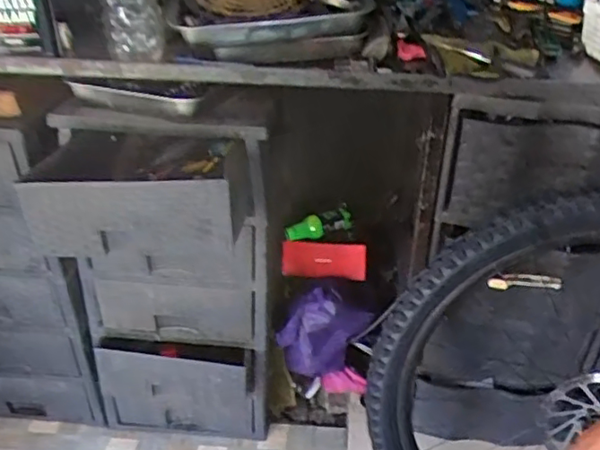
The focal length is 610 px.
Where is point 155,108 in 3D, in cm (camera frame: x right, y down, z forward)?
(-23.1, -18.6, 98.4)

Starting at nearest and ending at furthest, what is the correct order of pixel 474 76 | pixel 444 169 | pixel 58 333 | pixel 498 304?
1. pixel 474 76
2. pixel 444 169
3. pixel 498 304
4. pixel 58 333

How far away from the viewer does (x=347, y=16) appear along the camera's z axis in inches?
33.30

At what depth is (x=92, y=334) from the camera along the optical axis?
1251 millimetres

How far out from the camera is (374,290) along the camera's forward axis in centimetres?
156.1

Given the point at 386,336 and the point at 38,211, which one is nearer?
the point at 38,211

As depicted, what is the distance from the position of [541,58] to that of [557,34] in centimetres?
10.1

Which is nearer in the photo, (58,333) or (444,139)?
(444,139)

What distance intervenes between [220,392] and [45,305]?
15.12 inches

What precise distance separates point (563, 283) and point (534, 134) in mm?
261

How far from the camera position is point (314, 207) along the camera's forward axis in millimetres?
1630

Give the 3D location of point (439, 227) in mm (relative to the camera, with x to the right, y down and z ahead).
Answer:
(235, 4, 1026)

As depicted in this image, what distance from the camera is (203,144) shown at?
3.558 ft

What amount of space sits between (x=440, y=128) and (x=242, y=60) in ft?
1.041

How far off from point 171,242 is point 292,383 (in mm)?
600

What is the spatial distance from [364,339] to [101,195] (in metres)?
0.719

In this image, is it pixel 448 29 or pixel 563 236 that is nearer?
pixel 563 236

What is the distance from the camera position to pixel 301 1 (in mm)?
950

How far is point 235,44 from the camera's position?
875mm

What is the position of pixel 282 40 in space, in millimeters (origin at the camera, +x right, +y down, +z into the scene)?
(-25, -262, 870)

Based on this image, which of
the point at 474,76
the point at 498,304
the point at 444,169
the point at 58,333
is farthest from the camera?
the point at 58,333

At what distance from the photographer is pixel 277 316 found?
1396mm

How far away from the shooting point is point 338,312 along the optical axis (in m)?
1.302
